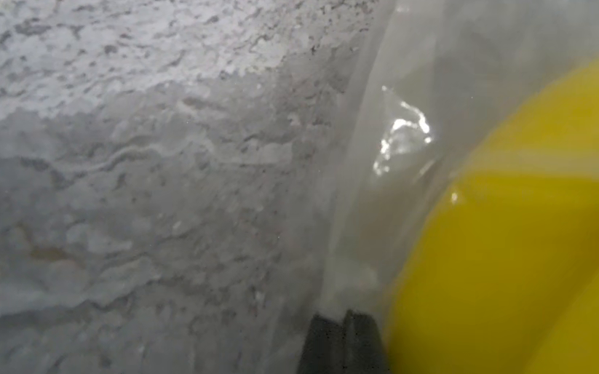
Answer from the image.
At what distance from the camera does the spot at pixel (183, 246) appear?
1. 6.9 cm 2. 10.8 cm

2

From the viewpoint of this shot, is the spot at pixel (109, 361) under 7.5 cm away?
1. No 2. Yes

1

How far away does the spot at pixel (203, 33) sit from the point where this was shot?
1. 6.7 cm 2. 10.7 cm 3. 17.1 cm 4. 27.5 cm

2

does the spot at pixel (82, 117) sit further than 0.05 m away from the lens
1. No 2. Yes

2

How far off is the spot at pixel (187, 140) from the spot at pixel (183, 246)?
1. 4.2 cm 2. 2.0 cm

2

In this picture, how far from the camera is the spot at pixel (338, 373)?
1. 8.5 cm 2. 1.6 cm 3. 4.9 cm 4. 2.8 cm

1

